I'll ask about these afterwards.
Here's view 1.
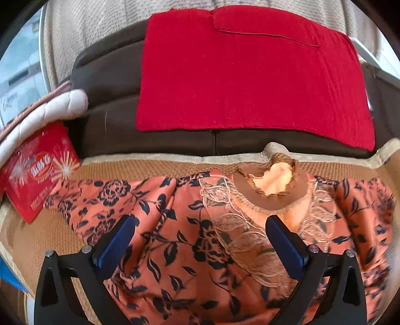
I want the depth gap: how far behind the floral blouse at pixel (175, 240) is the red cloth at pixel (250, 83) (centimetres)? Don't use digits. thirteen centimetres
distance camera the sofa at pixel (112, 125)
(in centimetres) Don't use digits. forty-two centimetres
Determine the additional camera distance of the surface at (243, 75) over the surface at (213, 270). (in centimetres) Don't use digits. seventeen centimetres
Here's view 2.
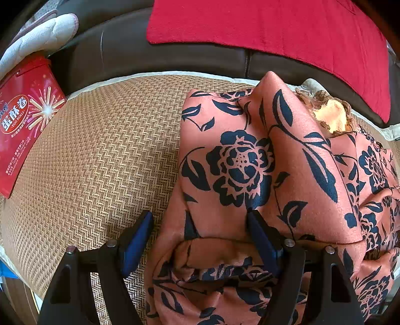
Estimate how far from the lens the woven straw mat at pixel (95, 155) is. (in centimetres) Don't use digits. sixteen centimetres
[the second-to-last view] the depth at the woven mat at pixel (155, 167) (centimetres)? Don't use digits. thirty-five centimetres
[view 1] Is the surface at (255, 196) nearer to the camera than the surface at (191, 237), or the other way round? the surface at (191, 237)
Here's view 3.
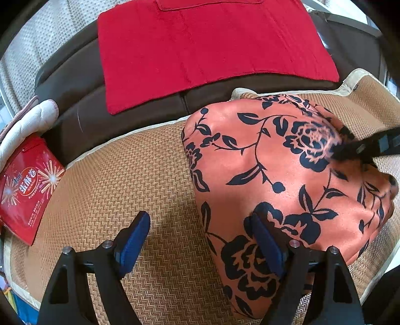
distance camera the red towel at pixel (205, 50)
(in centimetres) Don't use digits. thirty-four centimetres
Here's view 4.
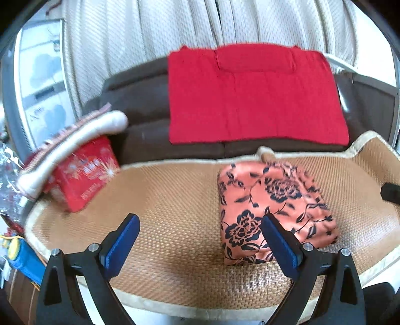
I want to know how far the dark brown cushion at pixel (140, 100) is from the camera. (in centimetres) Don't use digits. sixty-nine centimetres
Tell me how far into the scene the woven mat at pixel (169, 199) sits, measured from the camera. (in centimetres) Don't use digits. forty-three centimetres
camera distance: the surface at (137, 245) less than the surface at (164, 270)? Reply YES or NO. NO
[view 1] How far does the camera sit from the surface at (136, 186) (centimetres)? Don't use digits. twenty-seven centimetres
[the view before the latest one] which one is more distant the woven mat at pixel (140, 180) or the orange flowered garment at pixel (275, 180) the woven mat
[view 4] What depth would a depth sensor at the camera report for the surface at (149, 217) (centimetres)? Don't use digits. thirty-eight centimetres
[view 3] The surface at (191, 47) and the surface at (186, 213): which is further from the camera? the surface at (191, 47)
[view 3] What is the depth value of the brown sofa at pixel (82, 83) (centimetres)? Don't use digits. thirty-seven centimetres
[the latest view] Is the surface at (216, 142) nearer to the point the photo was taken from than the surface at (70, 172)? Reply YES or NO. NO
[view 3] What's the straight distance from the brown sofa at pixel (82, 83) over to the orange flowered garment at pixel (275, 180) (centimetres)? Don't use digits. sixty-four centimetres
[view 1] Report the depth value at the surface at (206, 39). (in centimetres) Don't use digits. thirty-one centimetres
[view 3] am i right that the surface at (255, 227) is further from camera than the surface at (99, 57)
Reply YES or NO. NO
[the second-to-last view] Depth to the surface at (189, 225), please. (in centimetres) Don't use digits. nineteen centimetres
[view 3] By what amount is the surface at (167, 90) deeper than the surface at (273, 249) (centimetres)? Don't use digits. thirty-two centimetres
